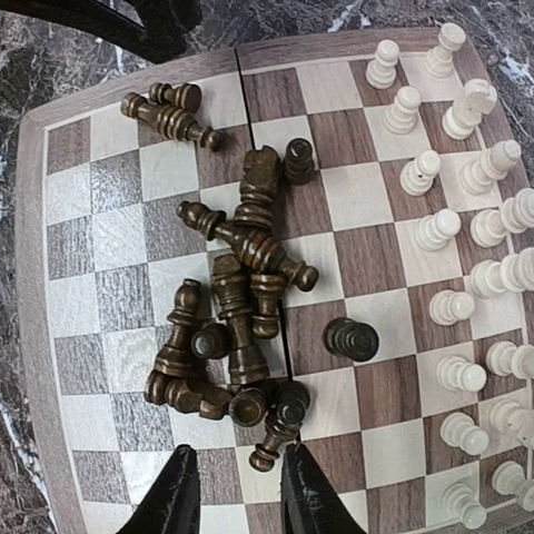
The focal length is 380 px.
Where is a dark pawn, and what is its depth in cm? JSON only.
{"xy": [349, 338], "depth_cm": 11.9}
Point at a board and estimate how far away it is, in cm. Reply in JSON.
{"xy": [107, 253], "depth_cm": 18.4}
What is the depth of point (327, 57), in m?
0.181
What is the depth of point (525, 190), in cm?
11.7
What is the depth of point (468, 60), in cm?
17.0
